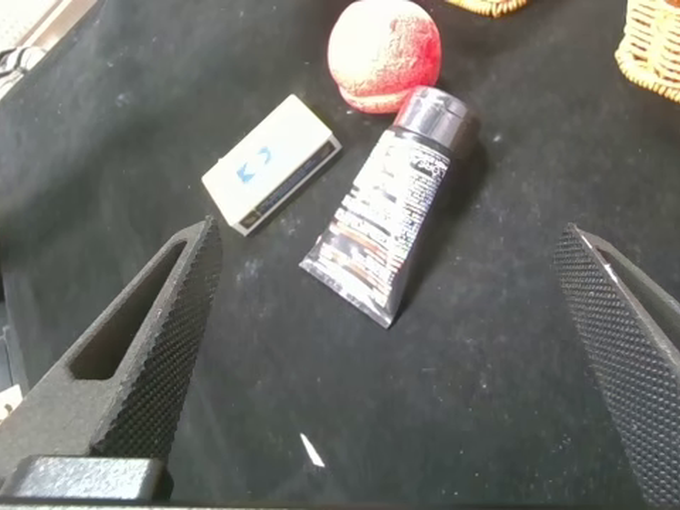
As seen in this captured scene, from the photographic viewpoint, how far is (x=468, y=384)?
0.227 metres

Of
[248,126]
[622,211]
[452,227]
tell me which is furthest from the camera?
[248,126]

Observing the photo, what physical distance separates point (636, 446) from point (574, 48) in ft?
0.862

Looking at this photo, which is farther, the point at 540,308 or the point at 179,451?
the point at 179,451

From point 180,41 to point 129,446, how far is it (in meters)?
0.518

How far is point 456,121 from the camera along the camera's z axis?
0.247 metres

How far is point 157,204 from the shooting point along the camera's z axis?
0.403 metres

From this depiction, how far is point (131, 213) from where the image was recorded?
41.5 centimetres

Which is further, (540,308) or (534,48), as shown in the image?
(534,48)

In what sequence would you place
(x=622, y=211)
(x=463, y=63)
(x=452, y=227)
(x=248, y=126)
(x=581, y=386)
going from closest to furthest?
(x=581, y=386) < (x=622, y=211) < (x=452, y=227) < (x=463, y=63) < (x=248, y=126)

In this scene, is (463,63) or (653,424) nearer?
(653,424)

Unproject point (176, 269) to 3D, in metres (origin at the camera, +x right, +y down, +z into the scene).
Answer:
(-0.036, 0.003, 0.104)

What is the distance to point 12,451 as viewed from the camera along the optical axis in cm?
6.7

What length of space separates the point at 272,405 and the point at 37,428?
0.213 m

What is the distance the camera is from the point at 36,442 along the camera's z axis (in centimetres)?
6.8

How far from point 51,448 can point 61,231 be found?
1.485 ft

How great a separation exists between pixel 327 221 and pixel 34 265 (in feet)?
1.058

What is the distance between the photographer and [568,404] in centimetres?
20.3

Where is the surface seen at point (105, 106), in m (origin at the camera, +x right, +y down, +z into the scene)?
(-0.259, -0.164, 0.515)

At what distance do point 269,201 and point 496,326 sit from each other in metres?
0.178

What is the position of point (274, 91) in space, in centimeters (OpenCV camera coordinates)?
(-5.6, -13.9, 39.4)

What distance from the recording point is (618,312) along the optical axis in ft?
0.309

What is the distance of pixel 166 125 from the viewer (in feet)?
1.467
